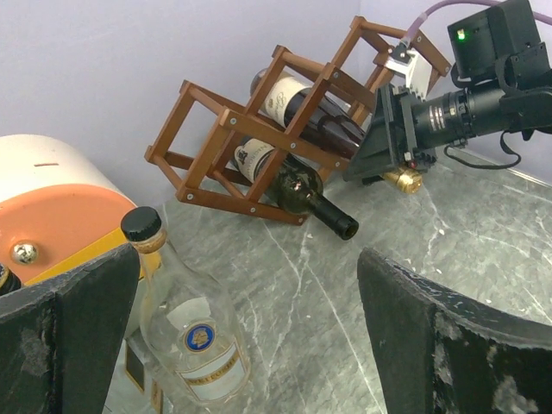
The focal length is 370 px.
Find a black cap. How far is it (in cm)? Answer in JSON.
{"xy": [142, 220], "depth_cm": 27.2}
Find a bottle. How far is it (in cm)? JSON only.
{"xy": [191, 327], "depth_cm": 31.9}
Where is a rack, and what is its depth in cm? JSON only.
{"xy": [241, 121], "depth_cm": 43.0}
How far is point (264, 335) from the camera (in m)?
0.467
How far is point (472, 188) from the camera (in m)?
0.606
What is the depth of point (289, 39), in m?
0.693
